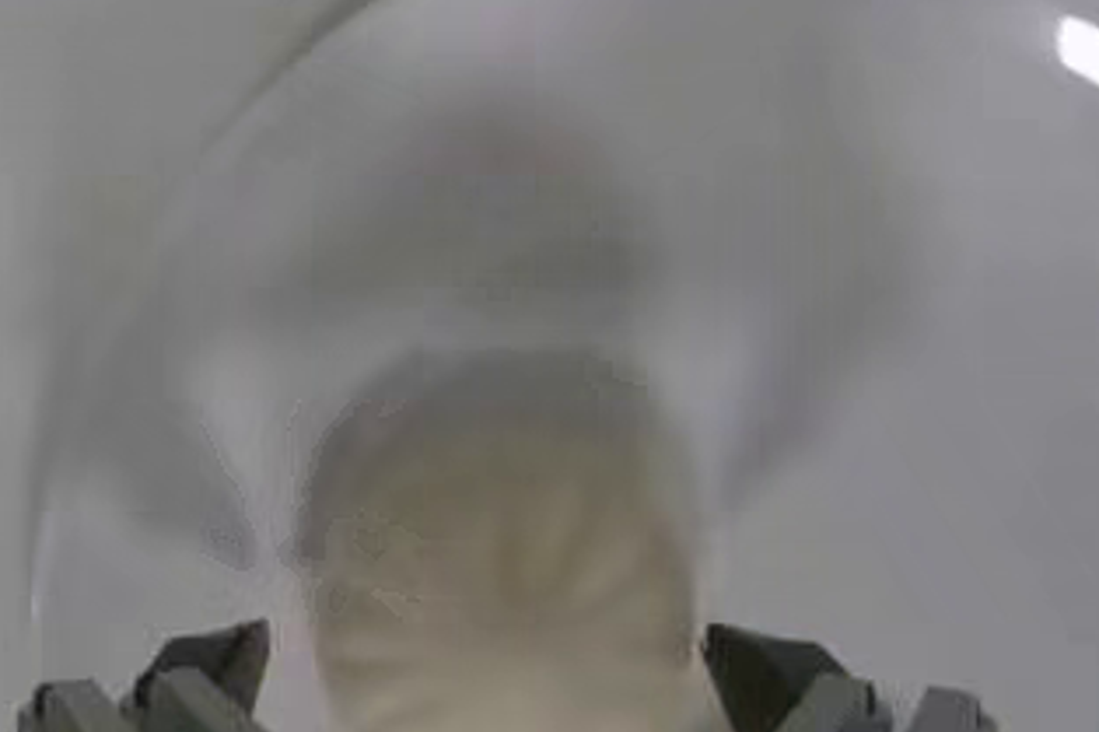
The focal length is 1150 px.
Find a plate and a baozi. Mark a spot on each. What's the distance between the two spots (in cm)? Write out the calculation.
Plate: at (985, 323), depth ≈ 26.1 cm
Baozi: at (502, 548), depth ≈ 25.5 cm
Gap in the image plane ≈ 12.2 cm
Depth gap = 26.1 - 25.5 = 0.6 cm
Total distance = √(gap in the image plane² + depth gap²) = √(12.2² + 0.6²) = 12.2 cm
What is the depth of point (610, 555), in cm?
25.8
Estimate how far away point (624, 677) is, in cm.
26.5
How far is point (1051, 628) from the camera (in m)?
0.269
